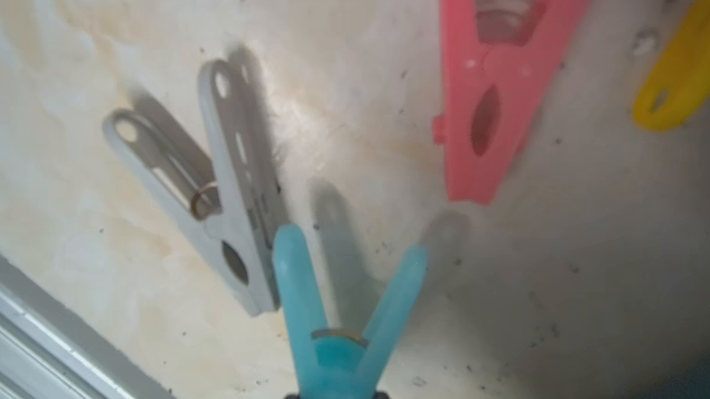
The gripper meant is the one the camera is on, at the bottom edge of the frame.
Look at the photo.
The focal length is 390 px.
**Does the grey clothespin near (222, 195) sit on the left-hand side of the gripper in this picture?**
Yep

**Estimate the vertical offset, in the gripper's frame, from the end-effector axis to the grey clothespin near (222, 195). Reply in plain English.**
From the hand camera's perspective, the grey clothespin near (222, 195) is offset from the gripper centerline by 4.5 cm up.

**Work out how far the grey clothespin near (222, 195) is from the camera's viewpoint. Reply in plain English.**
Along the camera's viewing axis, the grey clothespin near (222, 195) is 8.7 cm out.

